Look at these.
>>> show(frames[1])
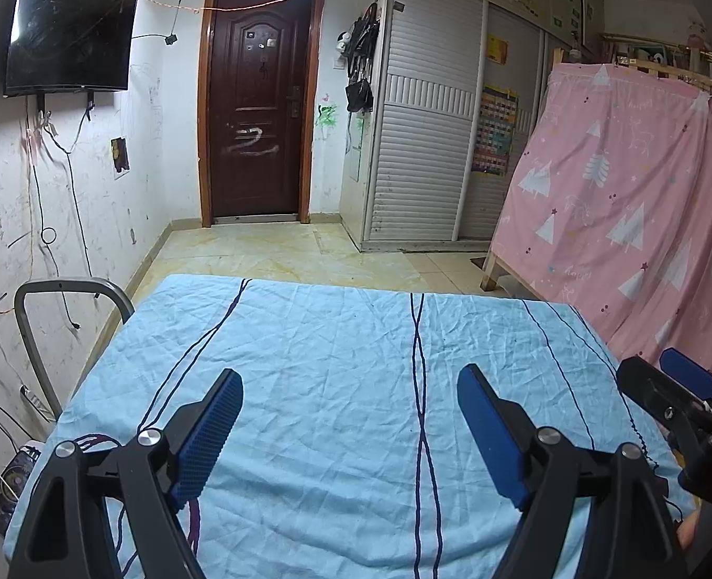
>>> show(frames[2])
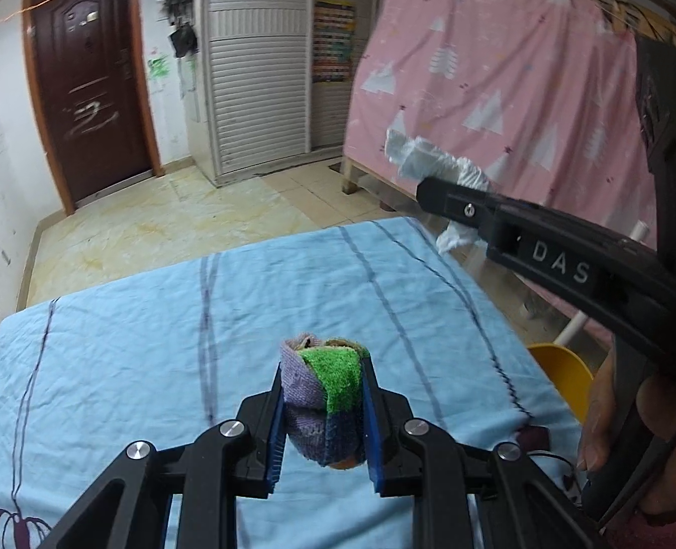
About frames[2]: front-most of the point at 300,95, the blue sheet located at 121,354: The blue sheet located at 121,354
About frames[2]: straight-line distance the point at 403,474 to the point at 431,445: 0.4 inches
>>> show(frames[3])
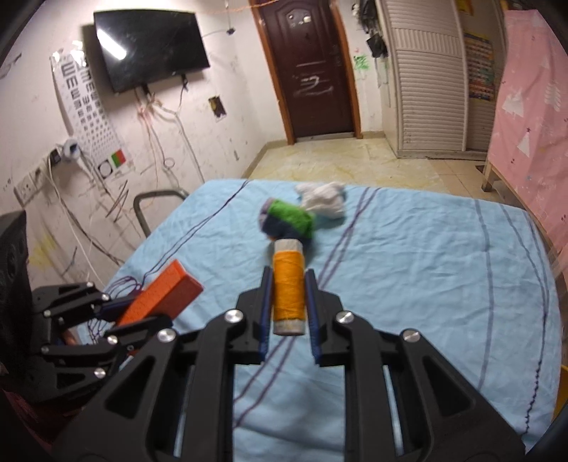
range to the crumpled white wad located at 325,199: 9.8 inches
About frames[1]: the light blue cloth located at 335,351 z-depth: 11.6 inches
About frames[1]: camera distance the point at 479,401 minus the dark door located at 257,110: -80.8 inches
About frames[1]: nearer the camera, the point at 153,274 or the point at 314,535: The point at 314,535
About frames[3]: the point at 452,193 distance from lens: 51.0 inches
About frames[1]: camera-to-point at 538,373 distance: 11.4 inches
